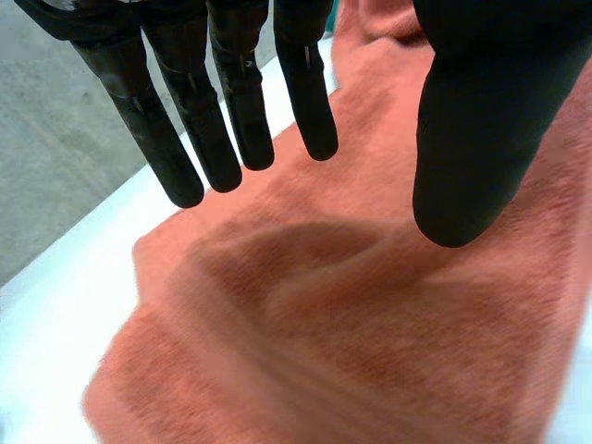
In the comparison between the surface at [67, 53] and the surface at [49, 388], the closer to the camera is the surface at [49, 388].
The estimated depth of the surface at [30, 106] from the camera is fifty-eight centimetres.
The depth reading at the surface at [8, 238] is fifty-eight centimetres.
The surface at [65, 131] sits sixty-two centimetres from the camera.
